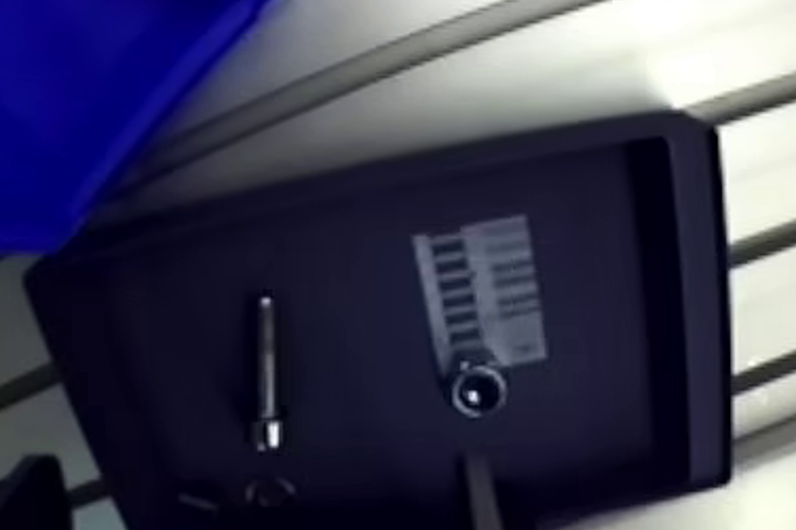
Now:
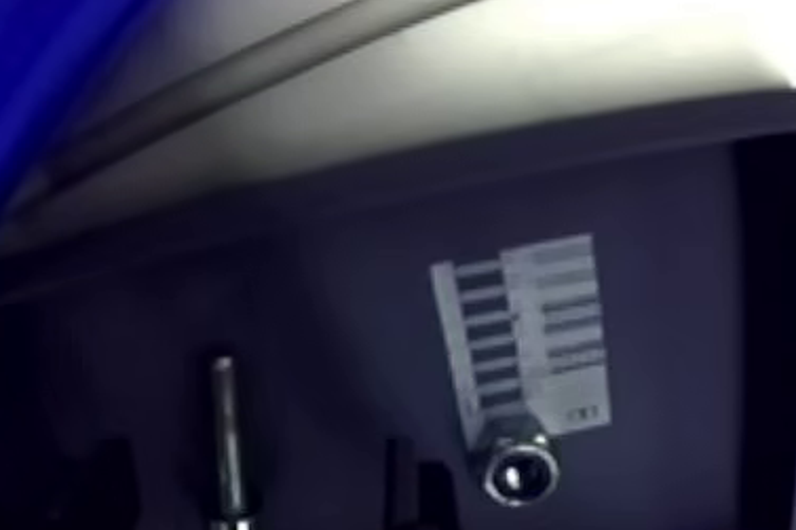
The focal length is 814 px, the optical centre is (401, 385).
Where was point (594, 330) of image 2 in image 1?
[531, 285]
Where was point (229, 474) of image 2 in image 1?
[265, 385]
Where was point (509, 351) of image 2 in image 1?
[470, 300]
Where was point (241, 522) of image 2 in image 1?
[273, 424]
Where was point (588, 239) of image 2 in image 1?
[523, 218]
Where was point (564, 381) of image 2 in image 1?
[510, 323]
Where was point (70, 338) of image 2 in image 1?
[154, 285]
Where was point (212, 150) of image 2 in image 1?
[263, 153]
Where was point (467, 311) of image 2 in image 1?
[439, 270]
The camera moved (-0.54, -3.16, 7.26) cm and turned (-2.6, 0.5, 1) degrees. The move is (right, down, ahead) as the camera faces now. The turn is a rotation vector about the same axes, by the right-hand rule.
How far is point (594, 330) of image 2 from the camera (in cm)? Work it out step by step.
Match in image 1: (531, 285)
Lens distortion: small
With the camera's turn undone = (531, 285) rotated by (2.6, -0.5, -1) degrees = (522, 245)
Shift in y = 245 − 330 = -85 px
Pixels from centre = 245 − 385 = -140 px
Depth = (focal length × move down − pixels from centre × move ahead) / shift = (814 × (-3.16) − (-140) × 7.26) / (-85) = (-2572.24 − (-1016.4)) / (-85) = -1555.84 / (-85) = 18.3 cm
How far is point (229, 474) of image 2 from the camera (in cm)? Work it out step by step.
Match in image 1: (265, 385)
Lens distortion: small
With the camera's turn undone = (265, 385) rotated by (2.6, -0.5, -1) degrees = (257, 350)
Shift in y = 350 − 474 = -124 px
Pixels from centre = 350 − 385 = -35 px
Depth = (focal length × move down − pixels from centre × move ahead) / shift = (814 × (-3.16) − (-35) × 7.26) / (-124) = (-2572.24 − (-254.1)) / (-124) = -2318.14 / (-124) = 18.7 cm
